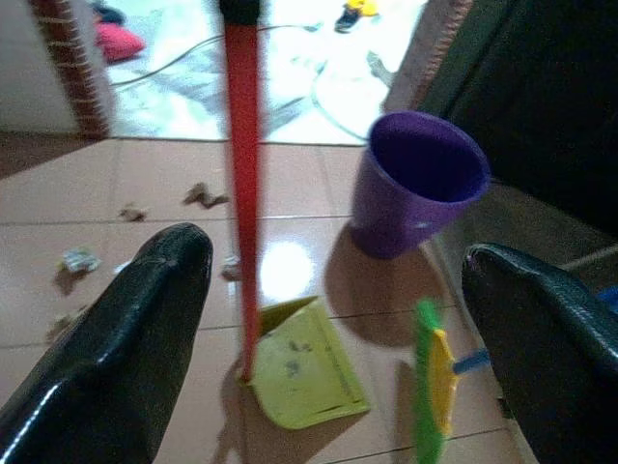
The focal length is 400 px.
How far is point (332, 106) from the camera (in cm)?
127.5
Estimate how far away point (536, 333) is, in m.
0.072
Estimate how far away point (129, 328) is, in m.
0.061
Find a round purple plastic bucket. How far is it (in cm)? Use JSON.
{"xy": [396, 212], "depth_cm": 82.1}
